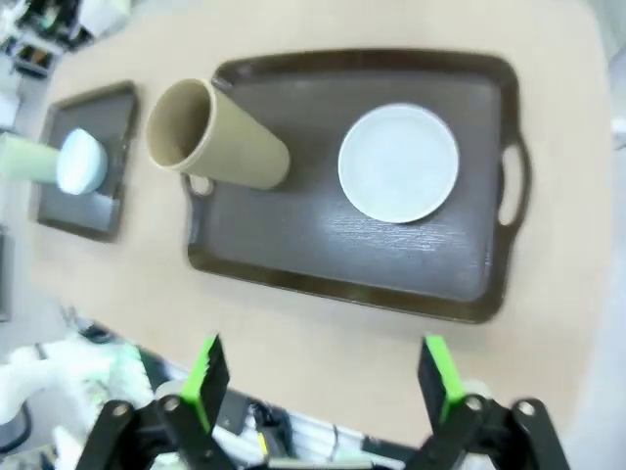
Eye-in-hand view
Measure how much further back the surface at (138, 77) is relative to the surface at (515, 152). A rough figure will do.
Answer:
roughly 23 centimetres
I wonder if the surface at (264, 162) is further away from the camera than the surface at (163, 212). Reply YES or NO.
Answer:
NO
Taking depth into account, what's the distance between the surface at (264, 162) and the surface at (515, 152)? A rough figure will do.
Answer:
roughly 27 centimetres
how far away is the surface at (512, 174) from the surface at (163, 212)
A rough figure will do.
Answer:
roughly 47 centimetres
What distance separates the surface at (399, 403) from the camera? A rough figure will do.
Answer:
roughly 37 centimetres
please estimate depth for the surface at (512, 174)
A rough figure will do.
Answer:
roughly 33 centimetres
